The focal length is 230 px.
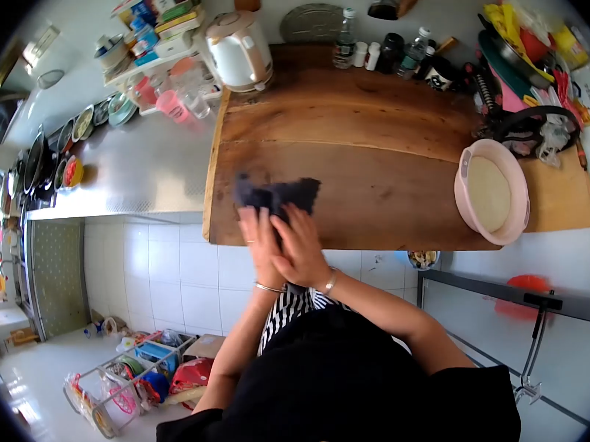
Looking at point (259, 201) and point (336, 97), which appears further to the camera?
point (336, 97)

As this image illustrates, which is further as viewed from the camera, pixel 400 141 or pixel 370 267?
pixel 370 267

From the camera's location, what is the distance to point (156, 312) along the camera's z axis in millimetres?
1330

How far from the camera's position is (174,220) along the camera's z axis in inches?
53.74

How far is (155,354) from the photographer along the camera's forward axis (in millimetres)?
948

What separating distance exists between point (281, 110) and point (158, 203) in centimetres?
121.2

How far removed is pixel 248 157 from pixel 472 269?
3.807 feet

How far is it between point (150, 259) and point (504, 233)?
189.1cm

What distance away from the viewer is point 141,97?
623mm

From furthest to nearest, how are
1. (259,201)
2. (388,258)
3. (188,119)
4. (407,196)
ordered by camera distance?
1. (388,258)
2. (188,119)
3. (407,196)
4. (259,201)

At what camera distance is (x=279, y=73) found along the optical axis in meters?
0.612

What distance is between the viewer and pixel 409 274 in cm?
129.7

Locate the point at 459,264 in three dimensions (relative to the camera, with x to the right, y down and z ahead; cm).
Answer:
(92.3, 24.1, 101.4)

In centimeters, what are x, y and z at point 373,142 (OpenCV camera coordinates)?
(21.1, -21.7, 56.7)

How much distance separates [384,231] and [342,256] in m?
1.227

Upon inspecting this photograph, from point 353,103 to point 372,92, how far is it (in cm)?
8.2

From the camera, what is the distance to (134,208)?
1339 mm

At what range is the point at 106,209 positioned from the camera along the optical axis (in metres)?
1.296

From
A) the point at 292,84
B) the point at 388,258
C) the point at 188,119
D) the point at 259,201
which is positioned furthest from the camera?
the point at 388,258

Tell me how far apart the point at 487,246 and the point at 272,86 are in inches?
33.96

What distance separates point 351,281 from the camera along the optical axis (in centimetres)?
38.6

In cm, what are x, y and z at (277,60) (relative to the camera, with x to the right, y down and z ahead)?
(-6.7, -53.5, 61.5)

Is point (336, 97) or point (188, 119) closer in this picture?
point (336, 97)
